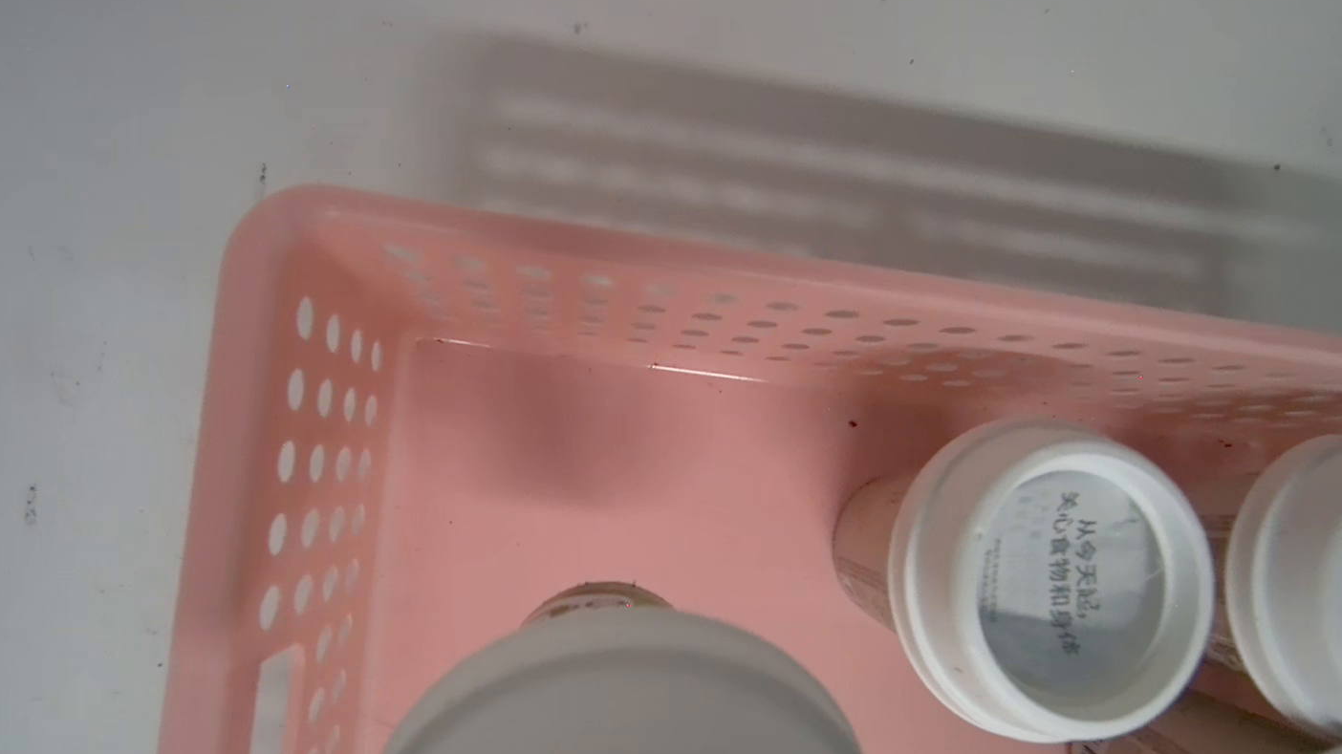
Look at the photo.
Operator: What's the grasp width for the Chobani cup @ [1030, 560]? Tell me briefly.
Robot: About 0.070 m, judging by the image.
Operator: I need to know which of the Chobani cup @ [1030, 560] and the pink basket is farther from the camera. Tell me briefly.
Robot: It would be the pink basket.
